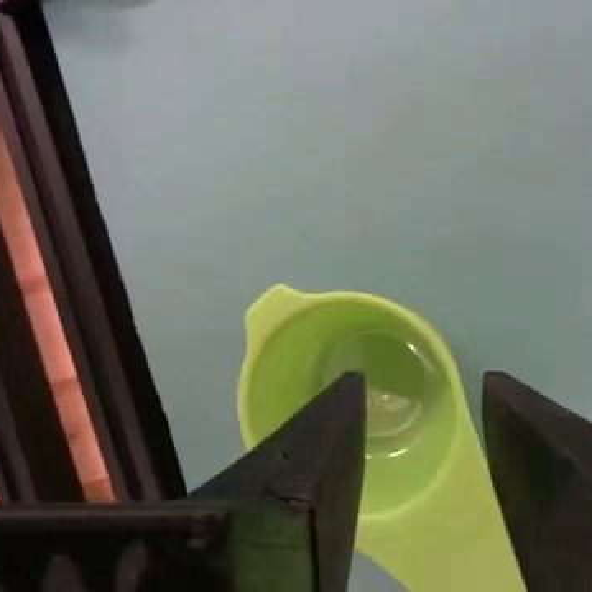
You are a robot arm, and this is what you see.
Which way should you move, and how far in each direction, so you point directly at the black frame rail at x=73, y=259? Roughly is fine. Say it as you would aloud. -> Left twelve centimetres, up zero centimetres
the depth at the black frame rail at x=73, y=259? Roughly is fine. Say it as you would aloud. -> Twenty centimetres
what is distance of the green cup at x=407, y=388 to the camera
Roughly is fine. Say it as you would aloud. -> Seventeen centimetres
